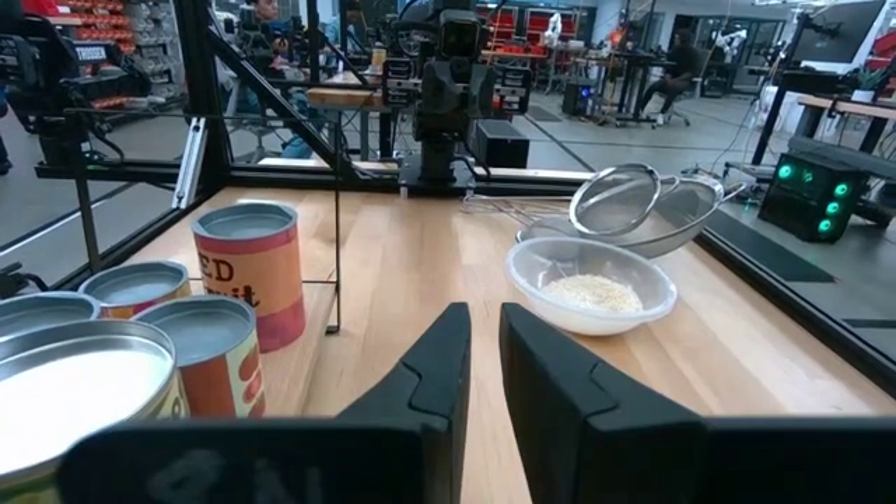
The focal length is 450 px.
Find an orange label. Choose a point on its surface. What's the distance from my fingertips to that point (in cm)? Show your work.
Where the fingertips would meet: at (490, 328), depth ≈ 10.9 cm
Orange label: at (254, 277), depth ≈ 27.7 cm
Ahead = object depth − fingertip depth = 27.7 − 10.9 = 16.8 cm
Right of the fingertips ≈ -12.9 cm
Down from the fingertips ≈ -0.2 cm
Distance = √(ahead² + right² + down²) = √(16.8² + (-12.9)² + (-0.2)²) = 21.2 cm
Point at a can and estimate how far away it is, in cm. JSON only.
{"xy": [244, 233], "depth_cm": 29.3}
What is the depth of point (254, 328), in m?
0.24
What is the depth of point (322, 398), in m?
0.33
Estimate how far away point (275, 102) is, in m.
0.70
